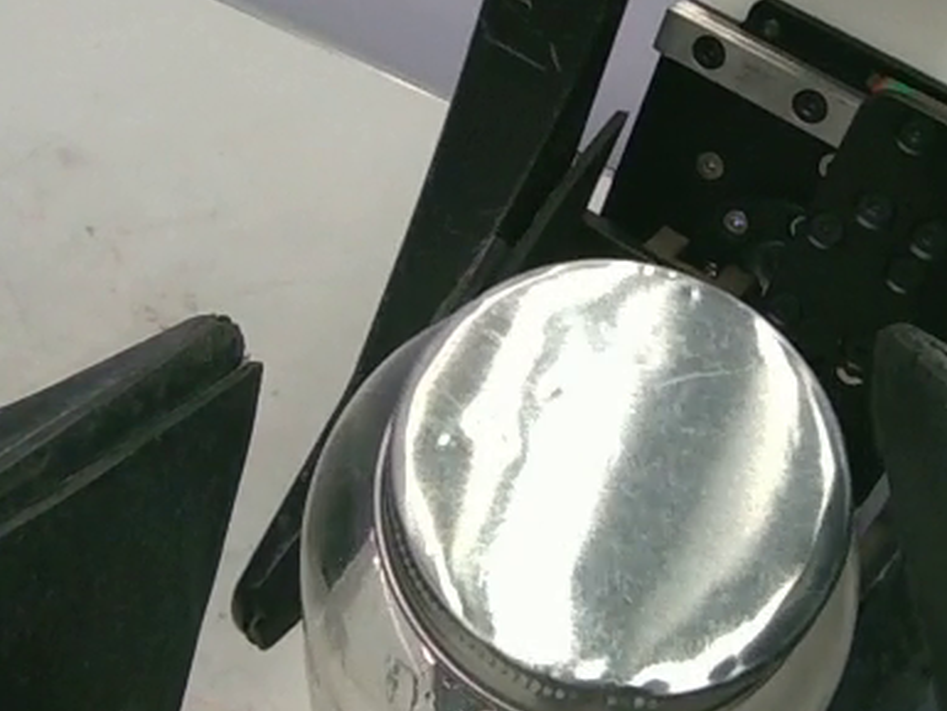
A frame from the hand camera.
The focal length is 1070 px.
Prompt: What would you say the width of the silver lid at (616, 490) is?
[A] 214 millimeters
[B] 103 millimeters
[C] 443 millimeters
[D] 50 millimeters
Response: D

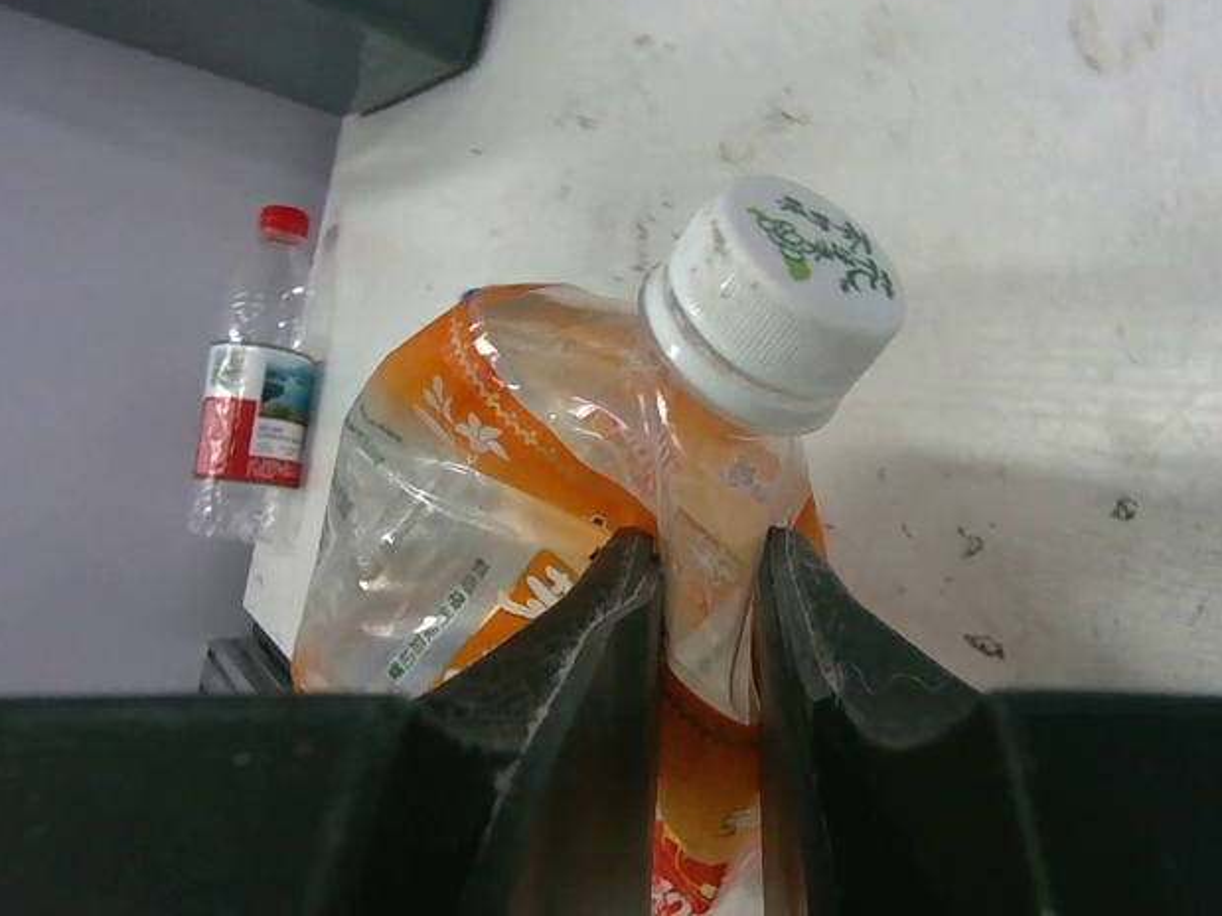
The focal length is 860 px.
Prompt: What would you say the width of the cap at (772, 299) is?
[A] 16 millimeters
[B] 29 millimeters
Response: B

